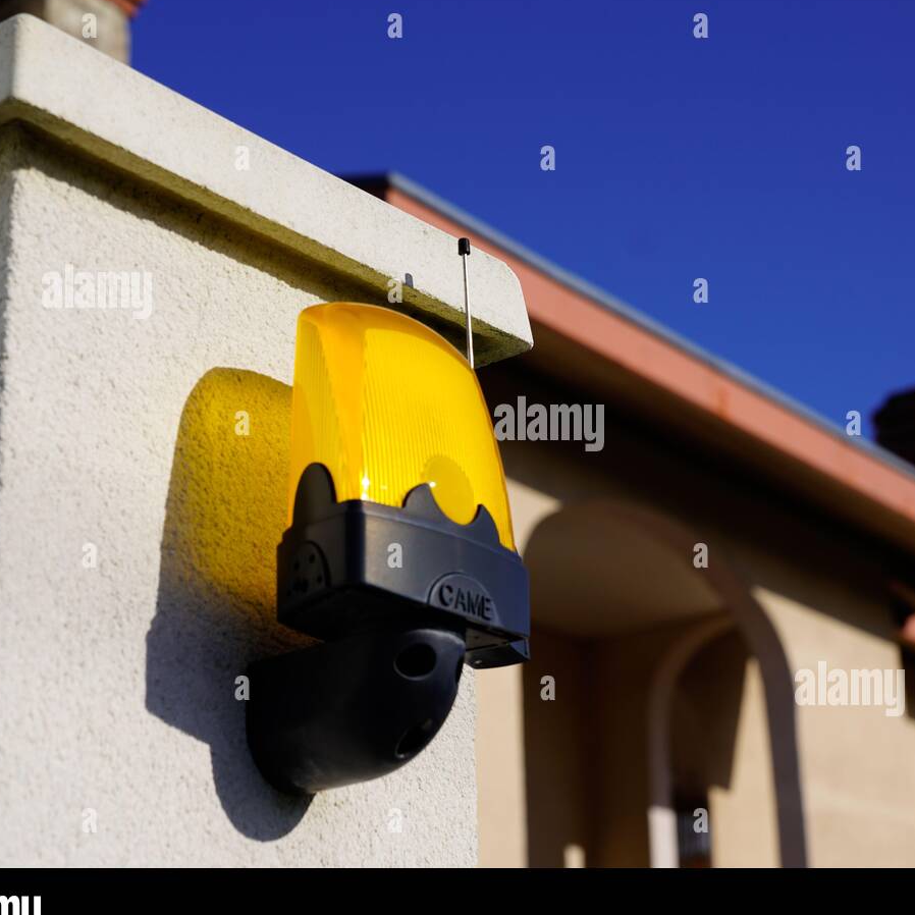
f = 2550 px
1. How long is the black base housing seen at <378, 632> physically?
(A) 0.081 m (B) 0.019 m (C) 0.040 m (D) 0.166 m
D
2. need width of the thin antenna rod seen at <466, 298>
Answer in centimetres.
0.4 cm
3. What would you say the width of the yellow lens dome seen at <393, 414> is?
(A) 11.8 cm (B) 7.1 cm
A
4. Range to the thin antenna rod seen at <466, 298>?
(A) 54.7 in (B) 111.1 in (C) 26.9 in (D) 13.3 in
A
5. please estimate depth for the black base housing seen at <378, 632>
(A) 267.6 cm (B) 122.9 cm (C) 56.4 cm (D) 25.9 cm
B
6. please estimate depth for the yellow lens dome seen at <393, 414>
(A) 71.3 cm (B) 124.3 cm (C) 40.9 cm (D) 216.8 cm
B
